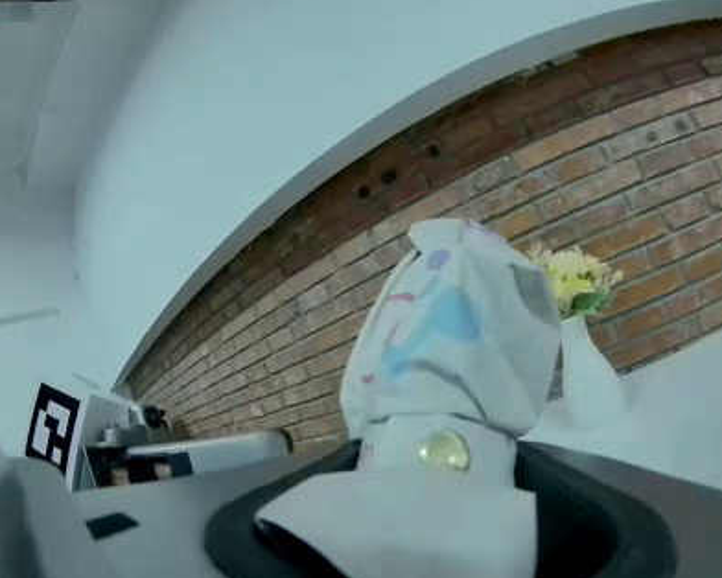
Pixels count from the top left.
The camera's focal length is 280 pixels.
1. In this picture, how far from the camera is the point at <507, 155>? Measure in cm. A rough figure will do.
approx. 50cm
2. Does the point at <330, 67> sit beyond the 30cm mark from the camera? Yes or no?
yes
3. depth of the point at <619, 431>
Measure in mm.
approx. 280mm
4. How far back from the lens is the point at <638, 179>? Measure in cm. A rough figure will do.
approx. 36cm
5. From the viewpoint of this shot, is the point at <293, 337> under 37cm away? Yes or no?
no
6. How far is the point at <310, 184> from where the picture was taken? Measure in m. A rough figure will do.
approx. 0.66m
